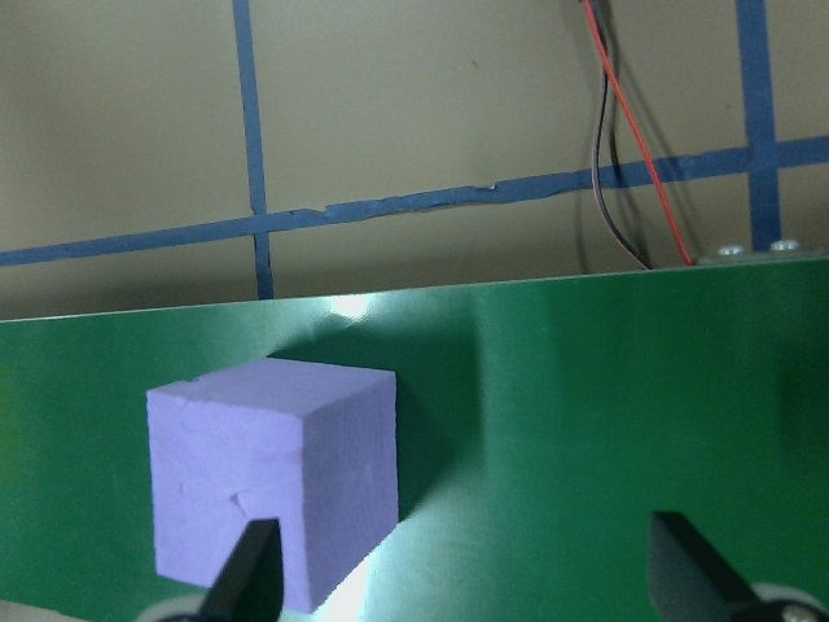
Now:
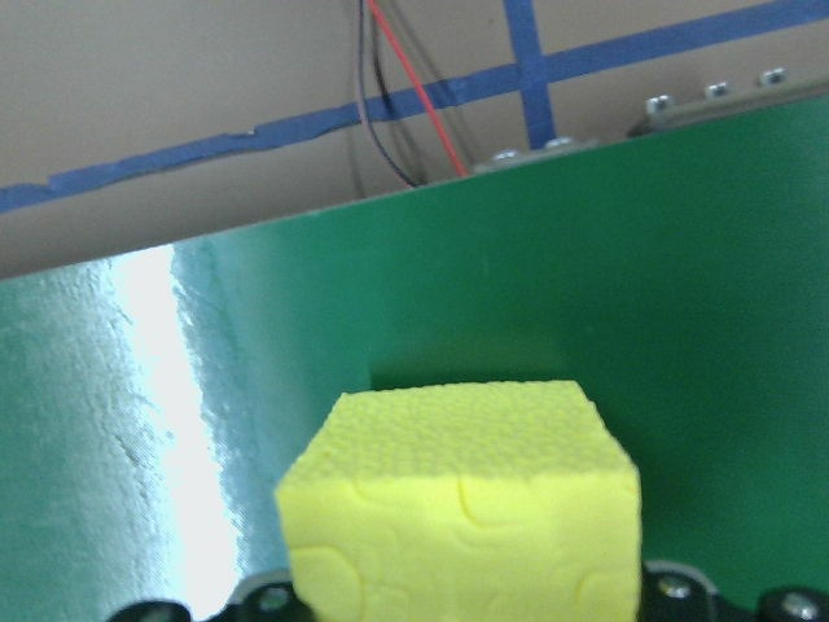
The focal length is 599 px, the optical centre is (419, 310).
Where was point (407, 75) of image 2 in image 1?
[639, 150]
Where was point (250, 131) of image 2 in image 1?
[492, 186]
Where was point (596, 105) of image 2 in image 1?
[826, 193]
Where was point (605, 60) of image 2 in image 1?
out of view
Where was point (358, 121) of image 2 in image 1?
[588, 186]
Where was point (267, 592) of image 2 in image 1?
on the gripper
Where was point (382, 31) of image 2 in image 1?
[622, 110]
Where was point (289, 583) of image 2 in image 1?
on the gripper
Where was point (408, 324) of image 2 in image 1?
[622, 384]
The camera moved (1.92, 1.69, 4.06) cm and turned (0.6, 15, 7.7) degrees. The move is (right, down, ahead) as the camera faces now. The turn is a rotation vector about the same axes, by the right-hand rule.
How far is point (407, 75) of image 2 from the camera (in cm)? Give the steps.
Match in image 1: (639, 150)
Lens distortion: small
Corrected for the turn = (639, 150) rotated by (-0.6, -15, -7.7) degrees = (452, 149)
Shift in y = 149 - 75 = 74 px
Pixels from centre = 149 - 310 = -161 px
Depth = (focal length × move down - pixels from centre × move ahead) / shift = (599 × 1.69 - (-161) × 4.06) / 74 = (1012.31 - (-653.66)) / 74 = 1665.97 / 74 = 22.5 cm
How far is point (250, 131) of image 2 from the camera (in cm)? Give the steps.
Match in image 1: (492, 186)
Lens distortion: small
Corrected for the turn = (492, 186) rotated by (-0.6, -15, -7.7) degrees = (318, 194)
Shift in x = 318 - 250 = 68 px
Pixels from centre = 318 - 419 = -101 px
Depth = (focal length × move right - pixels from centre × move ahead) / shift = (599 × 1.92 - (-101) × 4.06) / 68 = (1150.08 - (-410.06)) / 68 = 1560.14 / 68 = 22.9 cm
